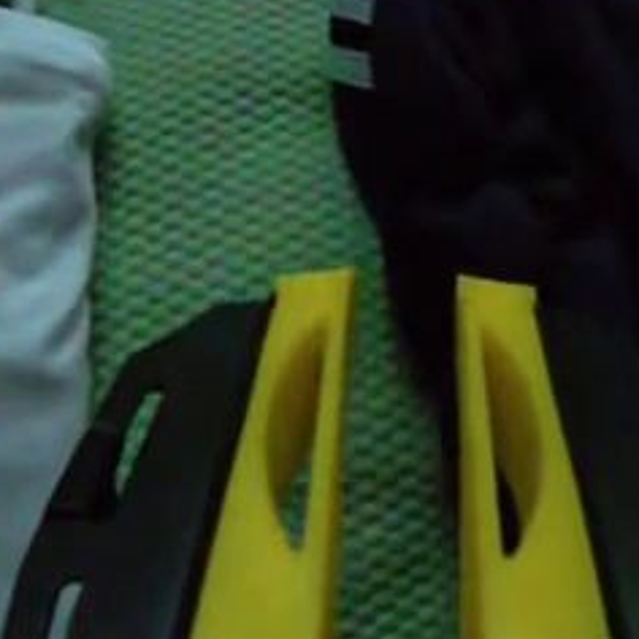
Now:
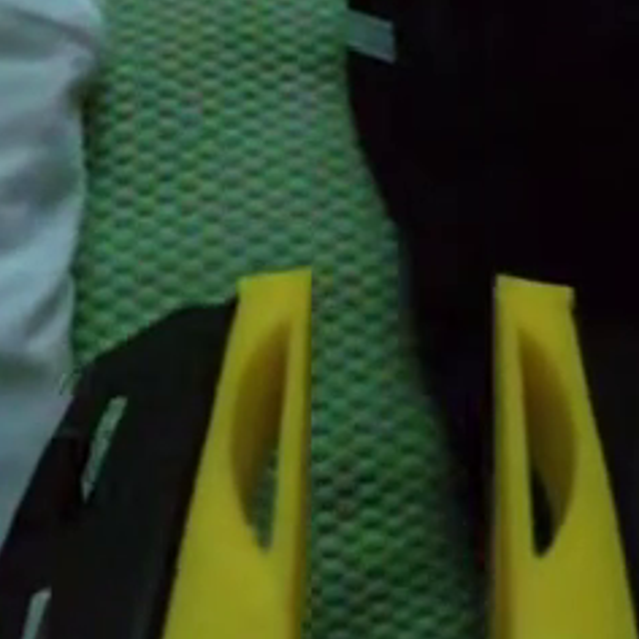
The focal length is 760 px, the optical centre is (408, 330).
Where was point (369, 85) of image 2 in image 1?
[353, 113]
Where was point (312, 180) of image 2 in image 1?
[305, 203]
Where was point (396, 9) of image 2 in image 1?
[372, 42]
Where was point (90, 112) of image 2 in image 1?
[100, 150]
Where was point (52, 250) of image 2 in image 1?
[69, 274]
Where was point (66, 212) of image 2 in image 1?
[80, 240]
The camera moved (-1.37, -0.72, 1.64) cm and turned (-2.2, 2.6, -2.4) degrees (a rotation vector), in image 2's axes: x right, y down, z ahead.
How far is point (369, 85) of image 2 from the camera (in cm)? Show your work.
Match in image 1: (353, 113)
Lens distortion: too large to triangulate
Depth: about 22.9 cm
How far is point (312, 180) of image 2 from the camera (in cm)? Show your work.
Match in image 1: (305, 203)
Lens distortion: small
Corrected for the turn = (305, 203) rotated by (2.2, -2.6, 2.4) degrees = (275, 167)
Disparity in x = 275 - 312 = -37 px
Pixels from centre = 275 - 408 = -133 px
Depth = (focal length * move right - pixels from centre * move ahead) / disparity = (760 * (-1.37) - (-133) * 1.64) / (-37) = (-1041.2 - (-218.12)) / (-37) = -823.08 / (-37) = 22.2 cm
